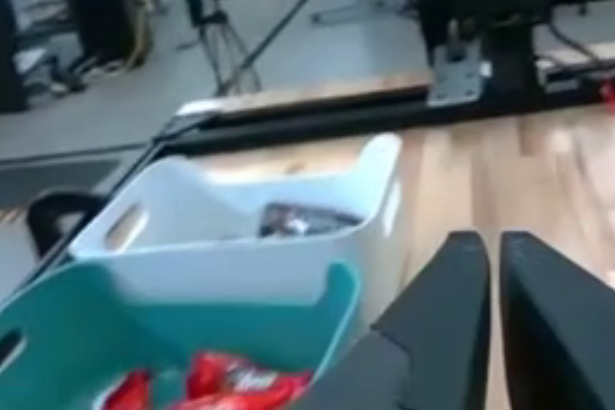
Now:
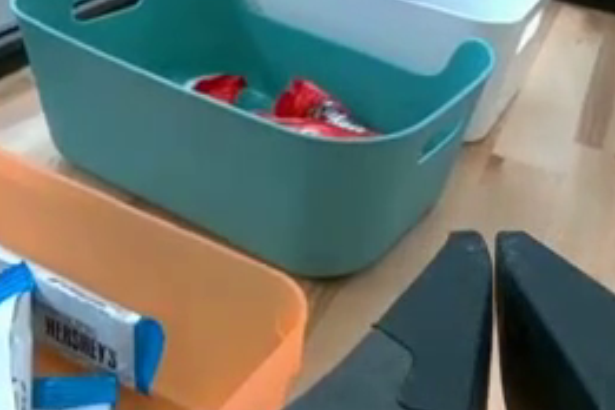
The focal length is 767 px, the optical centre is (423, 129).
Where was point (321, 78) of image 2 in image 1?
[221, 339]
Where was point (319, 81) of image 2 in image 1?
[219, 343]
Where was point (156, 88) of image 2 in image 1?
out of view
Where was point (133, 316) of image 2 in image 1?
out of view
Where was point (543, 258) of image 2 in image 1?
on the gripper
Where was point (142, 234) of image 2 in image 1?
out of view
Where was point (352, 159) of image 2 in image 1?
out of view
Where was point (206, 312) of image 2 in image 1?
out of view
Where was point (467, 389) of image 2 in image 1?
on the gripper
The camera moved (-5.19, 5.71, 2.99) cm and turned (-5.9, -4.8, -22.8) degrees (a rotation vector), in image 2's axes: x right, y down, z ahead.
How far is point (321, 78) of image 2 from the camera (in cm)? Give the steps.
Same point in image 1: (221, 339)
Lens distortion: small
Without the rotation = (221, 339) rotated by (5.9, 4.8, 22.8) degrees = (242, 177)
Shift in y = 177 - 78 = 99 px
Pixels from centre = 177 - 129 = 48 px
Depth = (focal length * move down - pixels from centre * move ahead) / shift = (767 * 5.71 - 48 * 2.99) / 99 = (4379.57 - 143.52) / 99 = 4236.05 / 99 = 42.8 cm
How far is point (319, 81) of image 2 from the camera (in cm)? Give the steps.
Same point in image 1: (219, 343)
Lens distortion: small
Without the rotation = (219, 343) rotated by (5.9, 4.8, 22.8) degrees = (239, 179)
Shift in y = 179 - 81 = 98 px
Pixels from centre = 179 - 129 = 50 px
Depth = (focal length * move down - pixels from centre * move ahead) / shift = (767 * 5.71 - 50 * 2.99) / 98 = (4379.57 - 149.5) / 98 = 4230.07 / 98 = 43.2 cm
